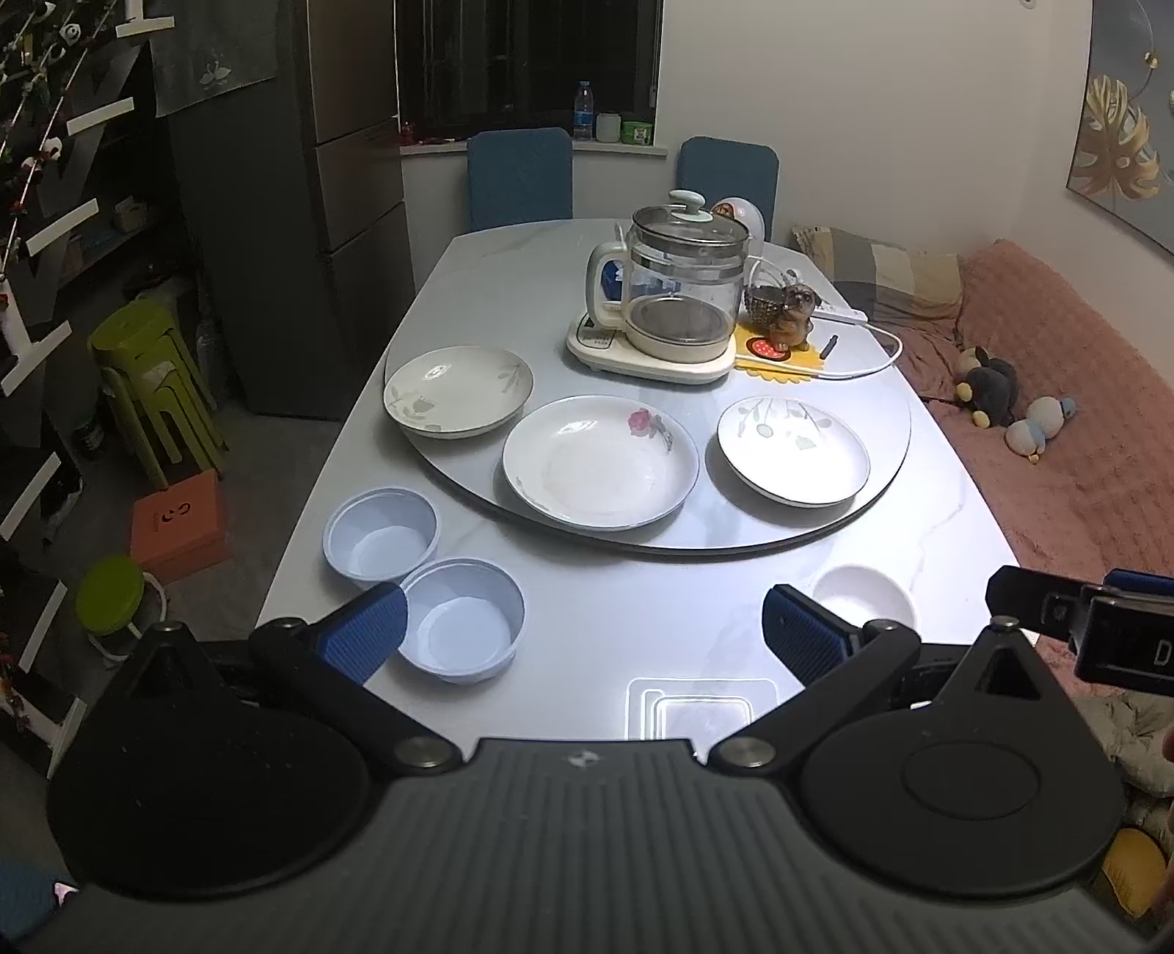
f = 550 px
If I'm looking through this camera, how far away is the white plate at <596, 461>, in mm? About 589 mm.
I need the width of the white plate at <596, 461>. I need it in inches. My estimate is 8.0 in.
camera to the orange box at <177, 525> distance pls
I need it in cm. Approximately 134.0 cm.
